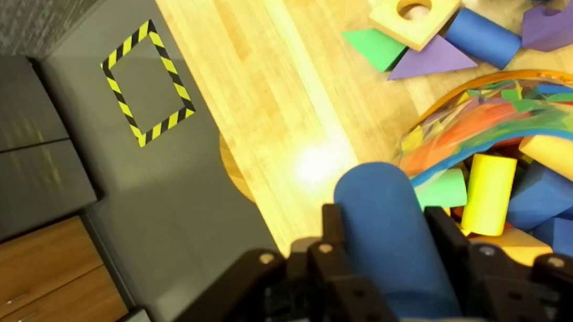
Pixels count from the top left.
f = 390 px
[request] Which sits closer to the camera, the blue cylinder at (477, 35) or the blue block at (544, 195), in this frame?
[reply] the blue block
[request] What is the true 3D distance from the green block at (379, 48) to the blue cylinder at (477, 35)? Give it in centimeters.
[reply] 10.9 centimeters
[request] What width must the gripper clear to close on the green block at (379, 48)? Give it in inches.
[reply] 1.3 inches
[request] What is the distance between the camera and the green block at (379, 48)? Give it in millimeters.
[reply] 464 millimeters
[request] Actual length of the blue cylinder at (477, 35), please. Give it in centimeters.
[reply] 7.6 centimeters
